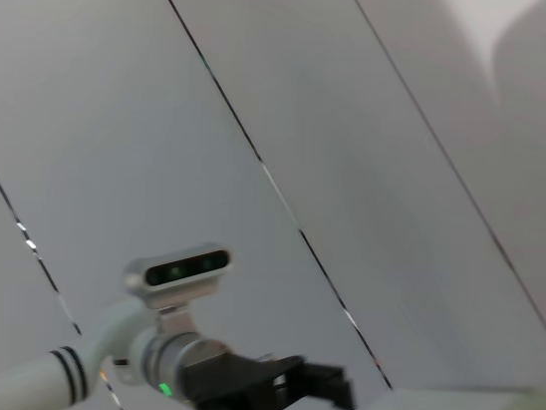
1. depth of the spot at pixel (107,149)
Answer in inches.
38.7 in from the camera.
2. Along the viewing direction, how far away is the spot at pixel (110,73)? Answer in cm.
Looks like 100.9 cm.
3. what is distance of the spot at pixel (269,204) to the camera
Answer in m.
The spot at pixel (269,204) sits about 1.056 m away.
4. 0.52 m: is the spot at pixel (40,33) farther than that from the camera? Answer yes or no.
Yes.
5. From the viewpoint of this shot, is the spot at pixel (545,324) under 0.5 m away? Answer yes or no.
No.
